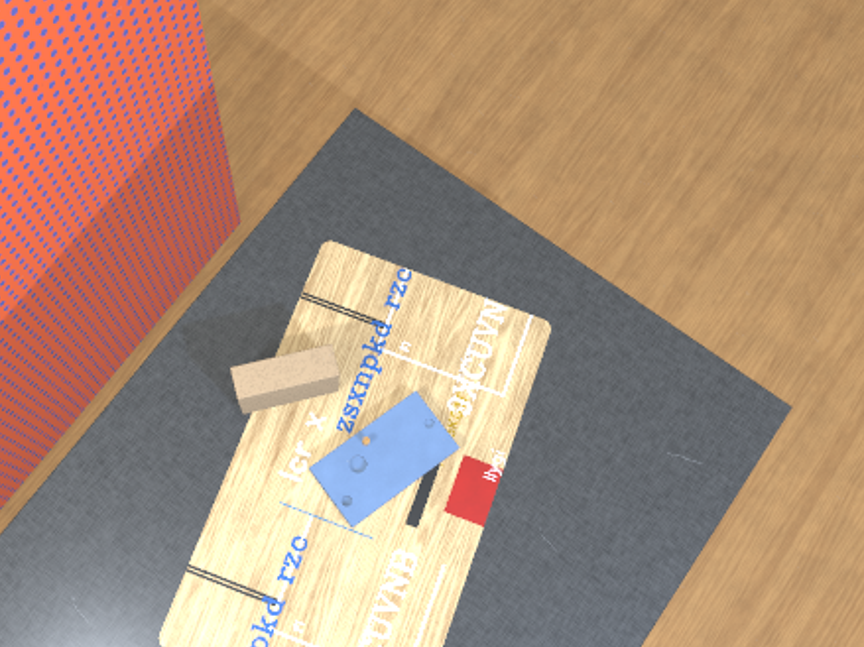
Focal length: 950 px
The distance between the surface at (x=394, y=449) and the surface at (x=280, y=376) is 14 centimeters.
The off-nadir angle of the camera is 18°.
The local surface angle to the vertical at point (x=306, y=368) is 90°.
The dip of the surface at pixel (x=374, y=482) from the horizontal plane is 1°.
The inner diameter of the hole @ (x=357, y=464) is 2 centimeters.
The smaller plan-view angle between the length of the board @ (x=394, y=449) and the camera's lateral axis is 38°.
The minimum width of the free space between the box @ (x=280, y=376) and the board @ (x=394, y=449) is 5 centimeters.
